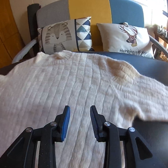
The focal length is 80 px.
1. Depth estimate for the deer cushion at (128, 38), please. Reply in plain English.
The distance between the lens and the deer cushion at (128, 38) is 22.4 in.
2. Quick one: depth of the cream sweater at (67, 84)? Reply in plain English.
The cream sweater at (67, 84) sits 8.0 in from the camera.
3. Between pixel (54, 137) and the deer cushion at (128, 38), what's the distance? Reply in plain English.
Going straight from pixel (54, 137) to the deer cushion at (128, 38) covers 31.2 in.
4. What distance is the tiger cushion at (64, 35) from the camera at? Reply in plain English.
In camera coordinates, the tiger cushion at (64, 35) has a depth of 24.2 in.
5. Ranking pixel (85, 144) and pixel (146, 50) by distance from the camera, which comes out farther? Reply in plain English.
Between pixel (85, 144) and pixel (146, 50), the more distant from the lens is pixel (146, 50).
